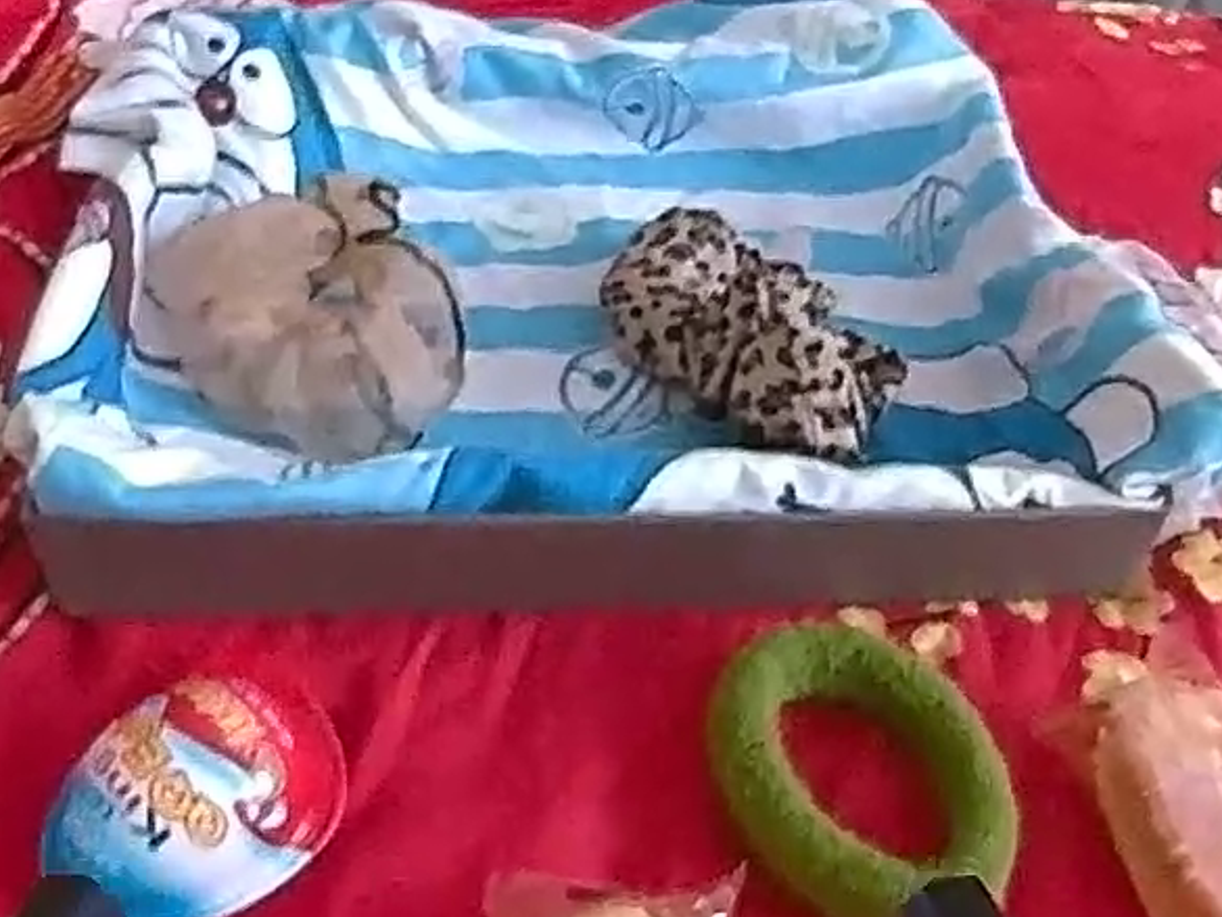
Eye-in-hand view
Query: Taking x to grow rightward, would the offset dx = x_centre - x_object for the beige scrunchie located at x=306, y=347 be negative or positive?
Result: Positive.
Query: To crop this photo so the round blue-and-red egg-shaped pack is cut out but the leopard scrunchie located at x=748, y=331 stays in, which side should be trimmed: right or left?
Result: Left.
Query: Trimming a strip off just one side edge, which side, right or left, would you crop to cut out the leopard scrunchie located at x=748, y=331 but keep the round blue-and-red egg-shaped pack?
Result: Right.
